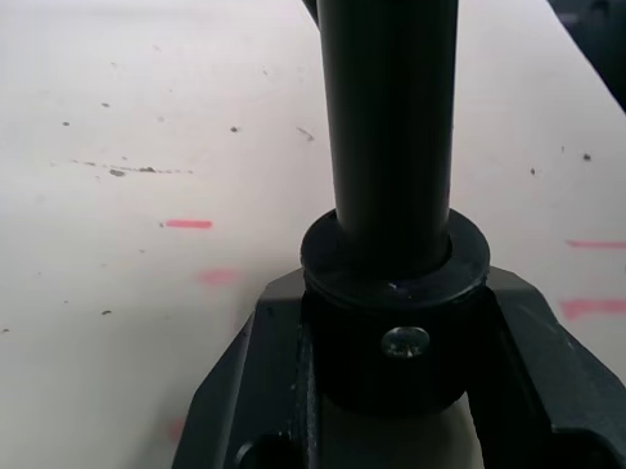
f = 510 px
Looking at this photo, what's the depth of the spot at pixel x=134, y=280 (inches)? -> 4.3 inches
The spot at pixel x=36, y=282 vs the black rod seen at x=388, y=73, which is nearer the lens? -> the black rod seen at x=388, y=73
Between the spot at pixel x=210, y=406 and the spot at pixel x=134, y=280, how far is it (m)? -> 0.054 metres
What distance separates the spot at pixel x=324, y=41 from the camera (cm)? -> 6.2 centimetres
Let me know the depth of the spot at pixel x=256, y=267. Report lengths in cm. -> 11.2 centimetres
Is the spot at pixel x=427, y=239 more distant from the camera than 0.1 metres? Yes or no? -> no
